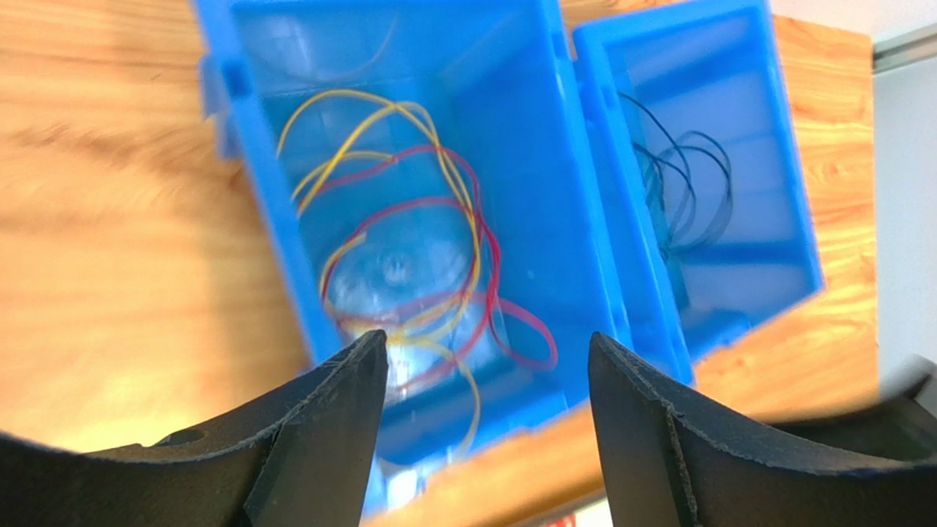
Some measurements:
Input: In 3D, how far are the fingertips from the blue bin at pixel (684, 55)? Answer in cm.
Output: Roughly 29 cm
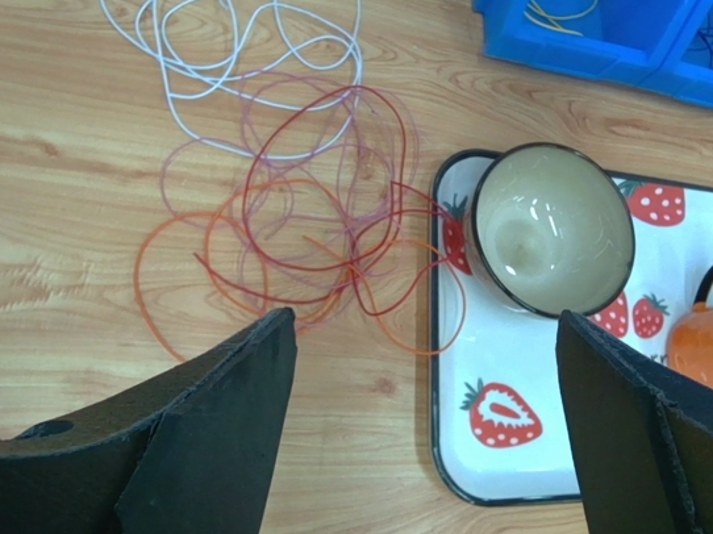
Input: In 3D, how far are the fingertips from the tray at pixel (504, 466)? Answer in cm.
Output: Roughly 30 cm
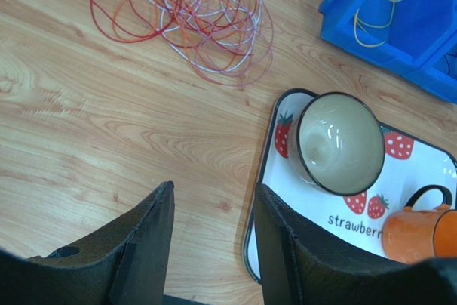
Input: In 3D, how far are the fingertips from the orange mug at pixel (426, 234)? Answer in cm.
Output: Roughly 38 cm
